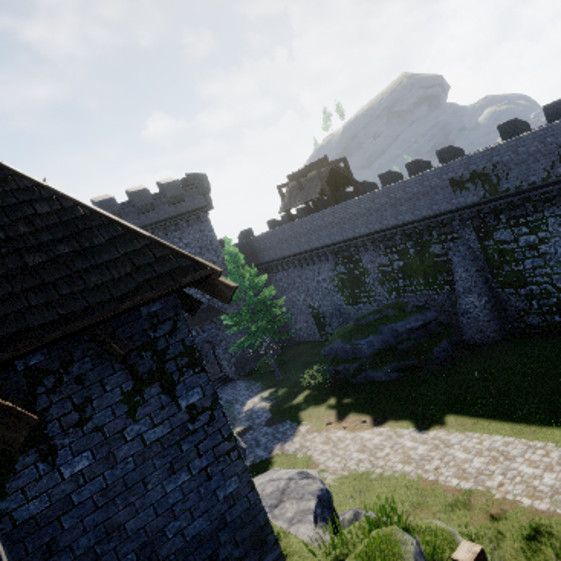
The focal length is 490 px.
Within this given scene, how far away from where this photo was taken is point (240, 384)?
40.1 meters

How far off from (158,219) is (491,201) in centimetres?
2635

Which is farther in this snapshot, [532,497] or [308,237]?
[308,237]

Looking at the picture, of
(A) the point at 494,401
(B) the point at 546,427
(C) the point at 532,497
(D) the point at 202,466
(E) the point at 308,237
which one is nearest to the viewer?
(D) the point at 202,466

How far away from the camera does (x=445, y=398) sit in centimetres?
2298

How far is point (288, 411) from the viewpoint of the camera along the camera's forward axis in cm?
2982

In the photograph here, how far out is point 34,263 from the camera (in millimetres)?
7223

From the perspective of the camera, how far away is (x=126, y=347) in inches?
271

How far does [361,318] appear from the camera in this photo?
31426 millimetres

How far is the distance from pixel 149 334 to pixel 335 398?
22537 millimetres

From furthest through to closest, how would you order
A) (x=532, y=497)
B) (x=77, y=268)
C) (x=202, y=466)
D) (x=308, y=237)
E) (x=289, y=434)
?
(x=308, y=237)
(x=289, y=434)
(x=532, y=497)
(x=202, y=466)
(x=77, y=268)

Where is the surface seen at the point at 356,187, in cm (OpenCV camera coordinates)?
(611, -745, 3766)

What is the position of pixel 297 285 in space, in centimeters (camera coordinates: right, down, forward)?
(172, 22, 4415)

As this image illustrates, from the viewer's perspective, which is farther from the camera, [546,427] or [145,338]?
[546,427]

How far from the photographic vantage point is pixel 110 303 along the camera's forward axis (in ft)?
23.3

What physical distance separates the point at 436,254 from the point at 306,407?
468 inches

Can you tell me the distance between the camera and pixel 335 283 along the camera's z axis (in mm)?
39303

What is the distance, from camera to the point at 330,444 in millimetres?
23853

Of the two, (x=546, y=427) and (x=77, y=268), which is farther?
(x=546, y=427)

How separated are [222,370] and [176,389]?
36565 millimetres

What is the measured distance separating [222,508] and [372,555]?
292 cm

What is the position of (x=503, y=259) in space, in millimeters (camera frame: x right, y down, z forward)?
(12269, -1164, 25341)

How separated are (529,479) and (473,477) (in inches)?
76.8
